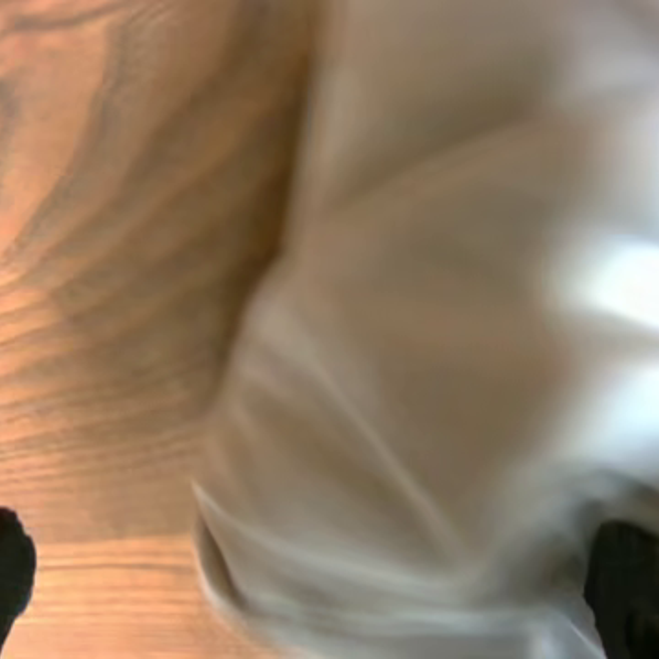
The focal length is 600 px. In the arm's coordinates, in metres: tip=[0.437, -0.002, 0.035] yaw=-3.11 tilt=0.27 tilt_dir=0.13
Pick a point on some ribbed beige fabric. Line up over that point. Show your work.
Ribbed beige fabric: at (407, 491)
Where the gripper would land: (347, 425)
Error right in the picture ≈ 0.014 m
Error up in the picture ≈ -0.011 m
Picture right, in the arm's axes = (cos(yaw), sin(yaw)) = (cos(-3.11), sin(-3.11)) = (-1.000, -0.032)
Picture up, in the arm's axes = (-sin(yaw), cos(yaw)) = (0.032, -1.000)
Move = error right × picture right + error up × picture up = 0.014 × (-1.000, -0.032) + (-0.011) × (0.032, -1.000) = (-0.014, 0.011) m
Target = tip + move = (0.437, -0.002) + (-0.014, 0.011) = (0.423, 0.009) m
Distance to move = √((-0.014)² + 0.011²) = 0.018 m
Lined up already (within 0.02 m)? 0.018 < 0.02, so yes
